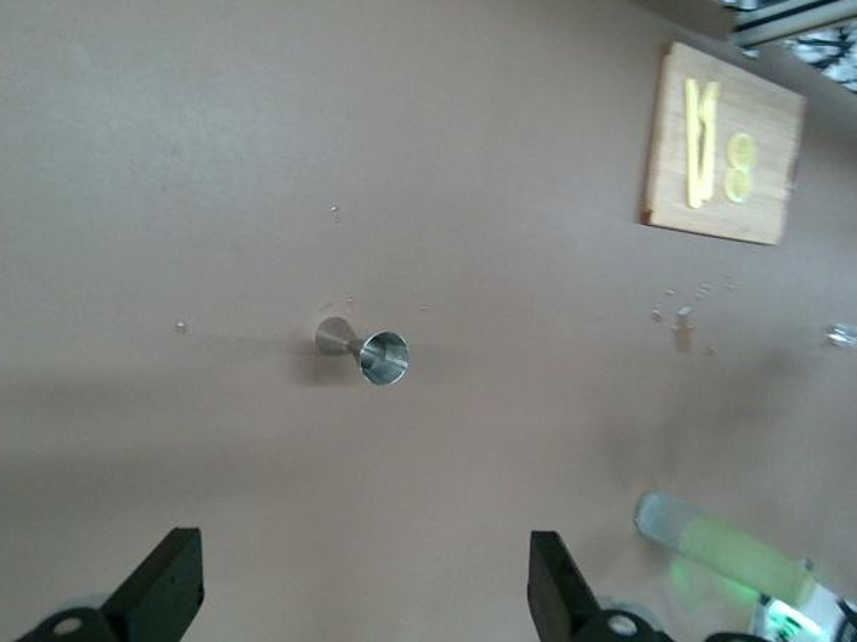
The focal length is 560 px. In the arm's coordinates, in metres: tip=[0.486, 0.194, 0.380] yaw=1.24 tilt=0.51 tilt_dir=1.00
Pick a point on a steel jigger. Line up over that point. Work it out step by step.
Steel jigger: pixel (371, 351)
Where the gripper would land: (184, 325)
Offset right in the image ≈ 0.141 m
Offset up in the image ≈ -0.022 m
Image right, in the arm's axes = (cos(yaw), sin(yaw)) = (cos(1.24), sin(1.24)) = (0.325, 0.946)
Image up, in the arm's axes = (-sin(yaw), cos(yaw)) = (-0.946, 0.325)
Move = offset right × image right + offset up × image up = 0.141 × (0.325, 0.946) + (-0.022) × (-0.946, 0.325) = (0.067, 0.126) m
New position = tip + move = (0.486, 0.194) + (0.067, 0.126) = (0.553, 0.320) m
Length of the move = √(0.067² + 0.126²) = 0.143 m
Lined up before moving (within 0.02 m)? 0.143 ≥ 0.02, so no
